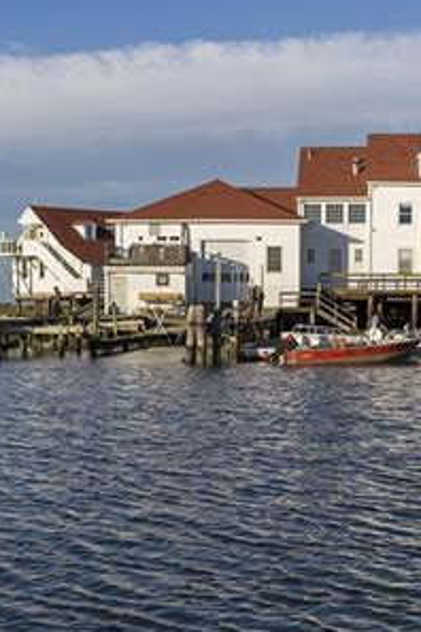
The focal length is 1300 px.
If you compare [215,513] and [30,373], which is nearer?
[215,513]

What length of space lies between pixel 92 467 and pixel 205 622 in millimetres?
14912

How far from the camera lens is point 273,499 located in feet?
91.3

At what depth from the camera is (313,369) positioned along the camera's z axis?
63047 millimetres

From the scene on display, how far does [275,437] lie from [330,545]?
15.2 metres

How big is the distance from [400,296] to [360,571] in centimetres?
5919

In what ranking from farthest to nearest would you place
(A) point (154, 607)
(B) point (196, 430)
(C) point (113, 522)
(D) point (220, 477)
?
(B) point (196, 430)
(D) point (220, 477)
(C) point (113, 522)
(A) point (154, 607)

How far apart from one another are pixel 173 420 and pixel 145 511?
53.5 feet

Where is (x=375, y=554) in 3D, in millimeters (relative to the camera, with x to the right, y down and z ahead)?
(2868, 4154, 22305)

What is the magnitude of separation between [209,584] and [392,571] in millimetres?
3114

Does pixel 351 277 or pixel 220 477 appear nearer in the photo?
pixel 220 477

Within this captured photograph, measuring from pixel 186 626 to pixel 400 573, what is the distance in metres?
4.57

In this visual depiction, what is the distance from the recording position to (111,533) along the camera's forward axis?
24.3 m

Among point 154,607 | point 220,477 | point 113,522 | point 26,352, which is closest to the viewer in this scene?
point 154,607

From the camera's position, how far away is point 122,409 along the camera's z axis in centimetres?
4598

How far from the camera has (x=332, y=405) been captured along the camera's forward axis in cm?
4676

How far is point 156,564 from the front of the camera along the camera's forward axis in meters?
21.5

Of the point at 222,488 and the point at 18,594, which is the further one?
the point at 222,488

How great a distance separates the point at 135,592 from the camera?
64.8ft

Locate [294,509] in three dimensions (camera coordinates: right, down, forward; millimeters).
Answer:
(1736, 4011, 26618)

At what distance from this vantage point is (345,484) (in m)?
29.7

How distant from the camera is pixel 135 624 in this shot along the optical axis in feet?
59.1

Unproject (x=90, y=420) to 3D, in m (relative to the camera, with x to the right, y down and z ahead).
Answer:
(-3.94, 3.44, 42.73)
